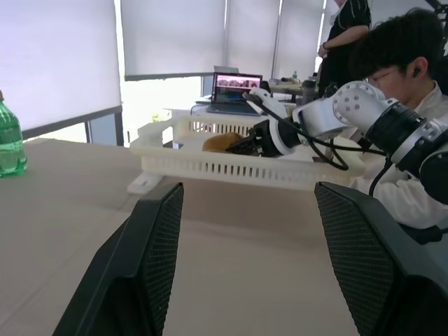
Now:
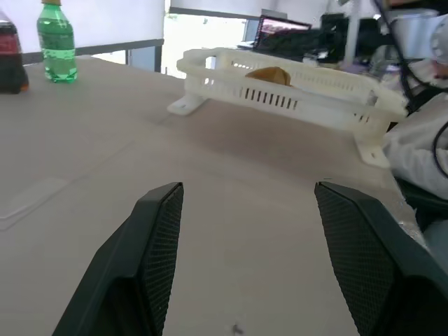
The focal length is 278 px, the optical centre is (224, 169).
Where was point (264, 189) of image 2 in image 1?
[239, 275]
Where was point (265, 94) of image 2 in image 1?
[225, 167]
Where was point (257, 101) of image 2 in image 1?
[218, 174]
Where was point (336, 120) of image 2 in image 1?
[300, 181]
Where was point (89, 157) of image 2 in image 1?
[36, 272]
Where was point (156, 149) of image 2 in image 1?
hidden
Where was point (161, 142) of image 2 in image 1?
hidden
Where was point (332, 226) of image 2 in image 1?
on the gripper
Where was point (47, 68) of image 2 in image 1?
out of view
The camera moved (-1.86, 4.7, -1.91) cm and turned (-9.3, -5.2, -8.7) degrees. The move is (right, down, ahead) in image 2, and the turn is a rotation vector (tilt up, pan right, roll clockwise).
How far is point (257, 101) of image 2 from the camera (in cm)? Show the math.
Match in image 1: (218, 174)
Lens distortion: small
Corrected for the turn = (218, 174) rotated by (9.3, 5.2, 8.7) degrees = (246, 130)
Shift in y = 130 - 101 = 29 px
Pixels from centre = 130 - 169 = -39 px
Depth = (focal length · move down - pixels from centre · move ahead) / shift = (278 · 4.7 - (-39) · (-1.91)) / 29 = (1306.6 - 74.49) / 29 = 1232.11 / 29 = 42.5 cm
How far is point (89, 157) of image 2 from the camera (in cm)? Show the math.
Match in image 1: (36, 272)
Lens distortion: small
Corrected for the turn = (36, 272) rotated by (9.3, 5.2, 8.7) degrees = (68, 195)
Shift in y = 195 - 157 = 38 px
Pixels from centre = 195 - 169 = 26 px
Depth = (focal length · move down - pixels from centre · move ahead) / shift = (278 · 4.7 - 26 · (-1.91)) / 38 = (1306.6 - (-49.66)) / 38 = 1356.26 / 38 = 35.7 cm
